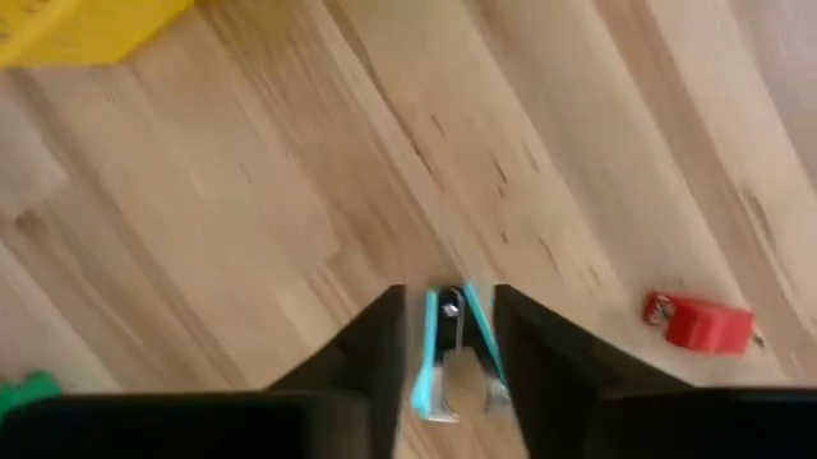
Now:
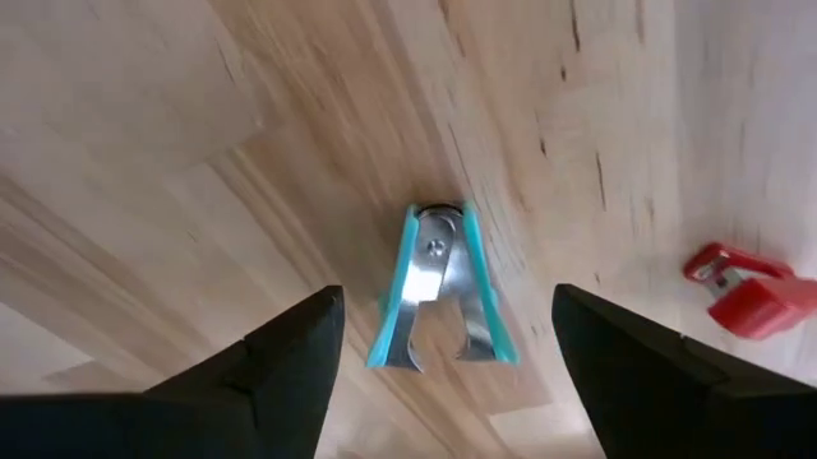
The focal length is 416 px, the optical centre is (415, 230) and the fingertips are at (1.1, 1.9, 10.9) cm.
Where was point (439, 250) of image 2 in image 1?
[452, 313]
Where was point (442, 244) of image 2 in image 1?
[453, 308]
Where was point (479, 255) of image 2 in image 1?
[482, 319]
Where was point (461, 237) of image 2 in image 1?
[467, 308]
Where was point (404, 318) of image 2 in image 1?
[437, 373]
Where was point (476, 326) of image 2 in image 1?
[495, 380]
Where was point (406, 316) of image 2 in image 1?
[439, 373]
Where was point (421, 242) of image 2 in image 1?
[439, 310]
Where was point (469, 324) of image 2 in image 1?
[489, 381]
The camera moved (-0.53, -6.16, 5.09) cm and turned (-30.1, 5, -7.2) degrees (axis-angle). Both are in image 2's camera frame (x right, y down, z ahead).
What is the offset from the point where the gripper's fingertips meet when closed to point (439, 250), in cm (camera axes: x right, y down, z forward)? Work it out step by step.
Match in image 1: (452, 313)
Lens distortion: small
Corrected for the turn = (452, 313) rotated by (30.1, -5, 7.2) degrees = (419, 91)
Disparity in y = 91 - 250 = -159 px
Pixels from centre = 91 - 230 = -139 px
Depth = (focal length * move down - pixels from centre * move ahead) / disparity = (416 * (-6.16) - (-139) * 5.09) / (-159) = (-2562.56 - (-707.51)) / (-159) = -1855.05 / (-159) = 11.7 cm
Right of the camera = (x - centre x) * depth / focal length = (439 - 415) * 11.7 / 416 = 0.7 cm
Down from the camera = (y - centre y) * depth / focal length = (250 - 230) * 11.7 / 416 = 0.6 cm
Offset = (right, down, depth) - fingertips = (0.7, 0.6, 11.7) - (1.1, 1.9, 10.9) = (-0.4, -1.3, 0.8) cm
Is that point where the fingertips would close? maybe
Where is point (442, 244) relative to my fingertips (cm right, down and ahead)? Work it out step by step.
Match in image 1: (453, 308)
Lens distortion: small
Corrected for the turn = (453, 308) rotated by (30.1, -5, 7.2) degrees = (421, 85)
Disparity in y = 85 - 244 = -159 px
Pixels from centre = 85 - 230 = -145 px
Depth = (focal length * move down - pixels from centre * move ahead) / disparity = (416 * (-6.16) - (-145) * 5.09) / (-159) = (-2562.56 - (-738.05)) / (-159) = -1824.51 / (-159) = 11.5 cm
Right of the camera = (x - centre x) * depth / focal length = (442 - 415) * 11.5 / 416 = 0.7 cm
Down from the camera = (y - centre y) * depth / focal length = (244 - 230) * 11.5 / 416 = 0.4 cm
Offset = (right, down, depth) - fingertips = (0.7, 0.4, 11.5) - (1.1, 1.9, 10.9) = (-0.4, -1.5, 0.6) cm
Is that point where the fingertips would close? maybe
